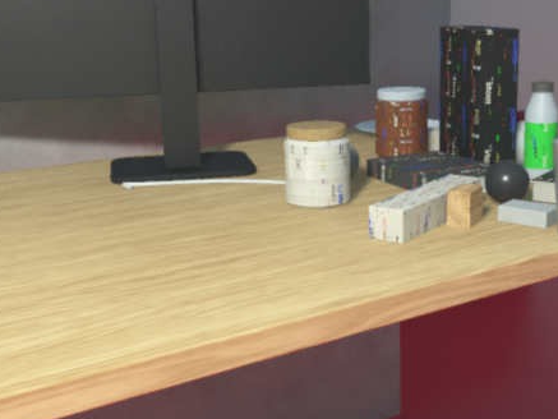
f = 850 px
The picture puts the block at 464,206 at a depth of 0.96 m.
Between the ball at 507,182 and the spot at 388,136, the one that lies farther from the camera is the spot at 388,136.
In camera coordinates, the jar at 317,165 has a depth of 1.06 m.
